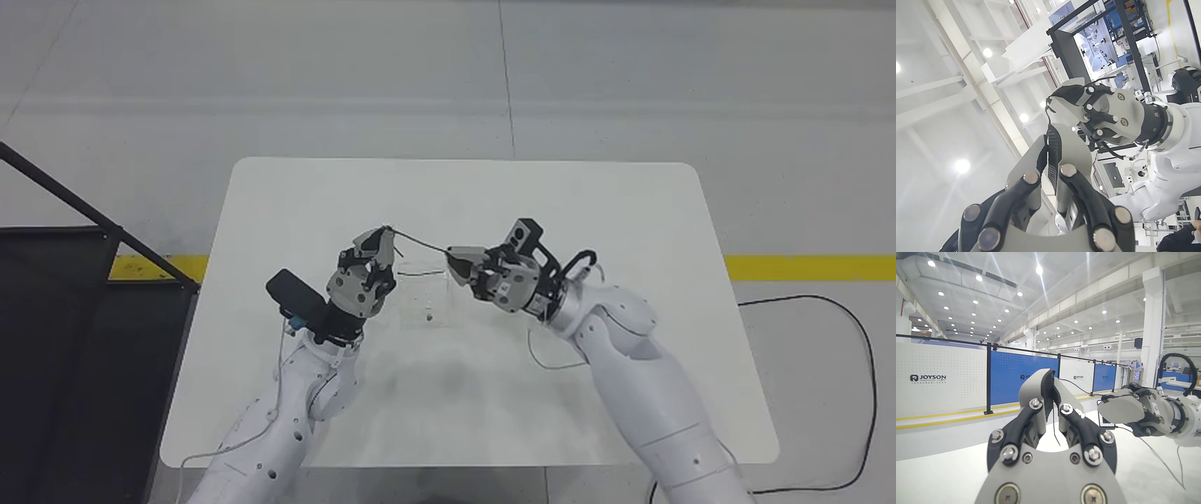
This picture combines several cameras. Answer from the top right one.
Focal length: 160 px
What's the depth of the point at column 971, row 134 in this frame? Reply in plain English.
Answer: The point at column 971, row 134 lies at roughly 2.97 m from the camera.
What's the depth of the point at column 941, row 42 in this frame? Reply in plain English.
Answer: The point at column 941, row 42 lies at roughly 2.94 m from the camera.
What's the depth of the point at column 954, row 88 in this frame? Reply in plain English.
Answer: The point at column 954, row 88 lies at roughly 2.97 m from the camera.
What's the depth of the point at column 1002, row 155 in this frame? Reply in plain English.
Answer: The point at column 1002, row 155 lies at roughly 3.29 m from the camera.
What's the depth of the point at column 921, row 125 in this frame? Reply in plain English.
Answer: The point at column 921, row 125 lies at roughly 2.47 m from the camera.
What's the depth of the point at column 972, row 93 in this frame? Reply in plain English.
Answer: The point at column 972, row 93 lies at roughly 3.04 m from the camera.
What's the depth of the point at column 899, row 80 in this frame? Reply in plain English.
Answer: Looking through the camera, the point at column 899, row 80 is about 2.40 m away.
